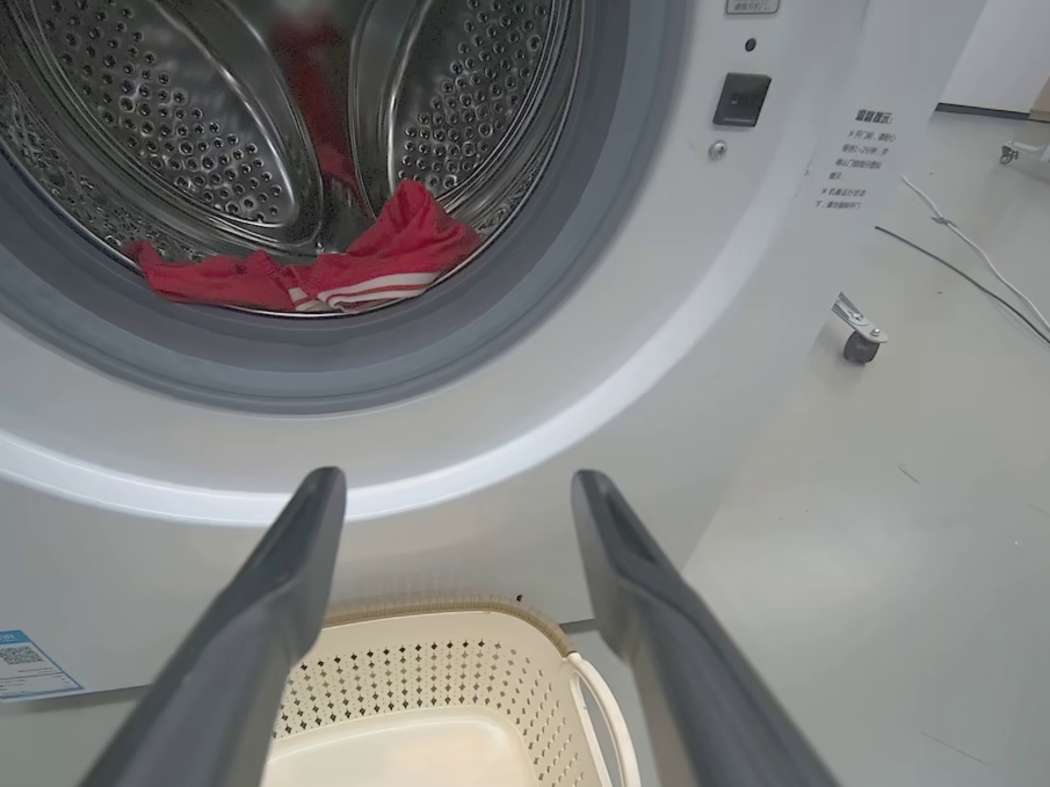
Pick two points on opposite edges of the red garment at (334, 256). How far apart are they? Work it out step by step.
True size ≈ 17.1 cm
Opposite edges: (163, 296), (467, 225)
Size in pixels = √((467 - 163)² + (296 - 225)²) = 312 px
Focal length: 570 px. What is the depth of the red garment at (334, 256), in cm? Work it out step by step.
Distance from the camera = focal length · true size / size in pixels = 570 · 17.1 / 312 = 31.2 cm
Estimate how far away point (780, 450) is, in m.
0.723
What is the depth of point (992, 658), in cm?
53.1
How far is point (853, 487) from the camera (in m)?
0.685
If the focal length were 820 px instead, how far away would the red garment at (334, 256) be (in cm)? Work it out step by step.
Distance from the camera = focal length · true size / size in pixels = 820 · 17.1 / 312 = 44.9 cm
